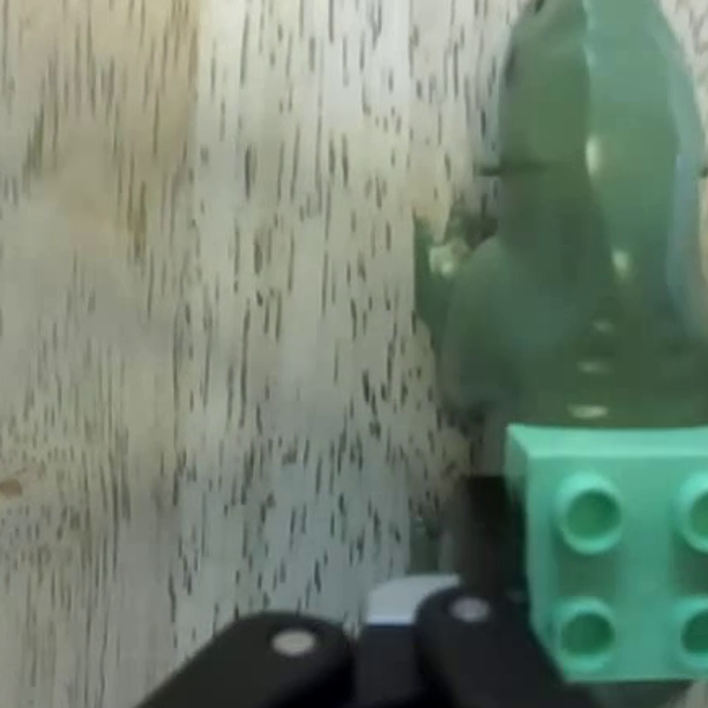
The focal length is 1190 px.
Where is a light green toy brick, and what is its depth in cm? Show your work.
Position in the image: (642, 496)
Opposite edges: (633, 681), (635, 429)
Size in the image = sqrt((635 - 633)**2 + (681 - 429)**2) = 252 px
Real size ~ 3.3 cm
Distance from the camera = focal length * real size / size in the image = 1190 * 3.3 / 252 = 15.6 cm
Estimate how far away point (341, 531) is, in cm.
22.5
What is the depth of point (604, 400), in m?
0.168
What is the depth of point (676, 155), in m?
0.169
